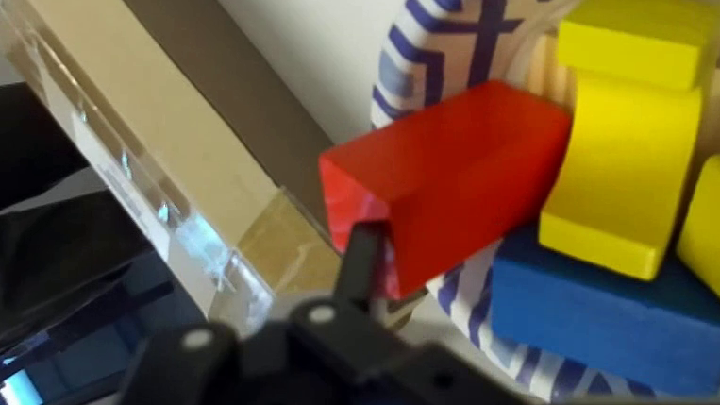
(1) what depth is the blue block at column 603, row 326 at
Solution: It's 0.169 m away.
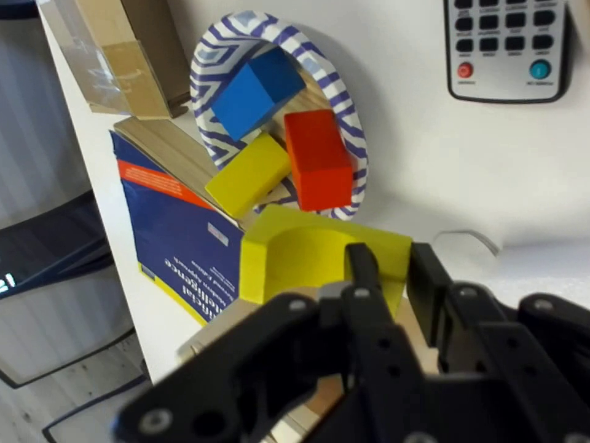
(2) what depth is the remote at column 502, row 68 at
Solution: It's 0.190 m away.
